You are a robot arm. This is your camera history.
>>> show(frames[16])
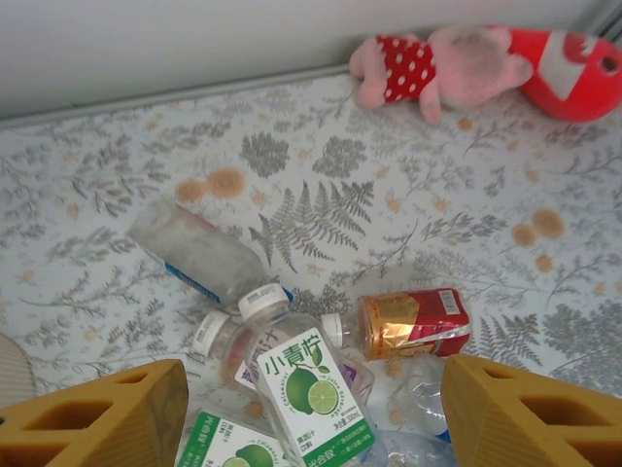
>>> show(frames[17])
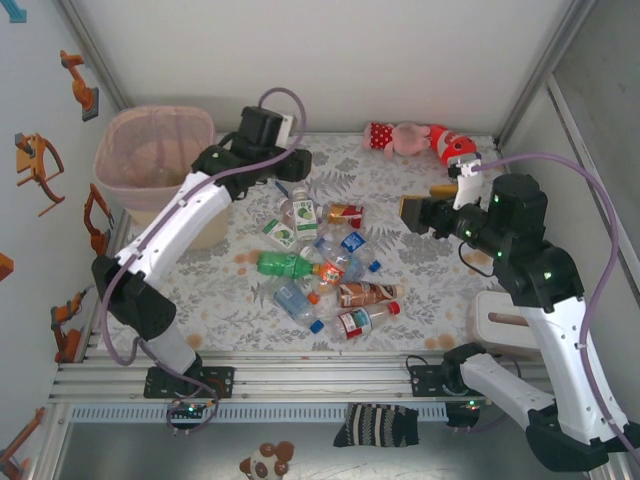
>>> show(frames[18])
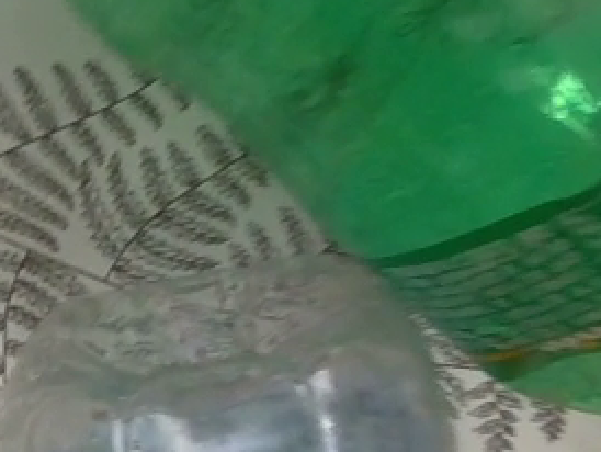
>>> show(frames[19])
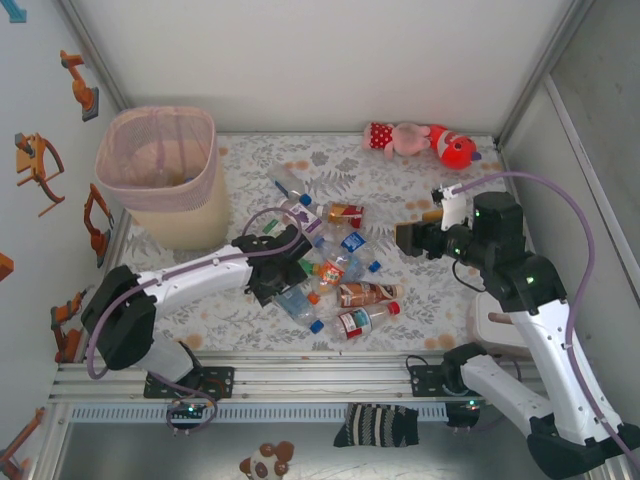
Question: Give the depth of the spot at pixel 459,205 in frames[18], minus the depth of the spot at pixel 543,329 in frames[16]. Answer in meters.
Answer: -0.312 meters

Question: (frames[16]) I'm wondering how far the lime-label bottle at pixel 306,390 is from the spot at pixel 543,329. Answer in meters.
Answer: 0.285 meters

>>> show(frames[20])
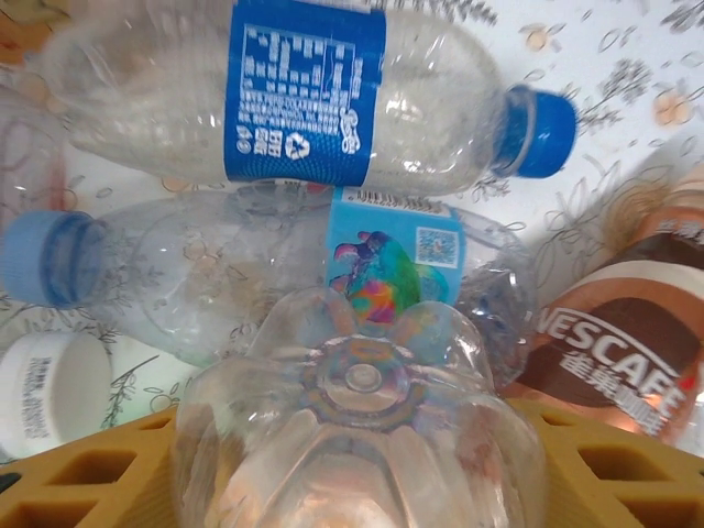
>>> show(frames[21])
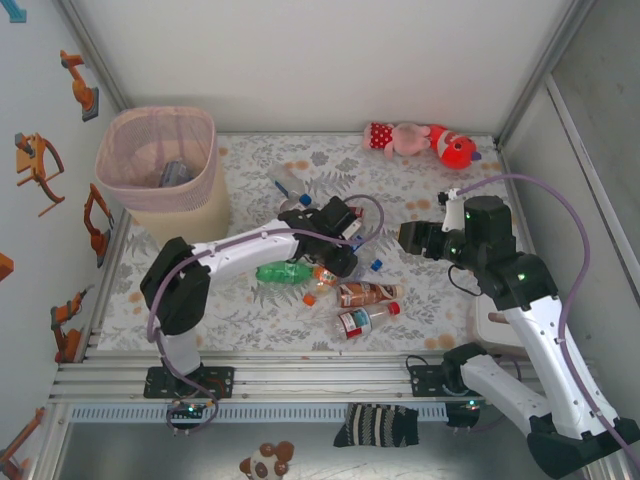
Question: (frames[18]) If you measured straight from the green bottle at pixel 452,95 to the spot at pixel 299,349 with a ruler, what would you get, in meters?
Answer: 0.035 meters

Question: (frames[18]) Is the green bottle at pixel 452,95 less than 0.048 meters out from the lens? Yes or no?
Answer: No

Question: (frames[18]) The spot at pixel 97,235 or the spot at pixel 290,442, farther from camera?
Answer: The spot at pixel 97,235

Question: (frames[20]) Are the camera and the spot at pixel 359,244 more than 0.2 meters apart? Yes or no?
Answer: No

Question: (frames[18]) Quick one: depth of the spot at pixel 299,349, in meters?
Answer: 0.104 meters

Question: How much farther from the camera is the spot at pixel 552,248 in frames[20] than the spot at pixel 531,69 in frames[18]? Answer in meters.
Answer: 0.093 meters

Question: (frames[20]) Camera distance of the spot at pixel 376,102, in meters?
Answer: 0.122 meters

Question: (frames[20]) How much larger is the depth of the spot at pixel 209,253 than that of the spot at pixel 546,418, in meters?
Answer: 0.052 meters

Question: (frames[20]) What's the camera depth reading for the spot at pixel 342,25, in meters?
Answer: 0.119 meters

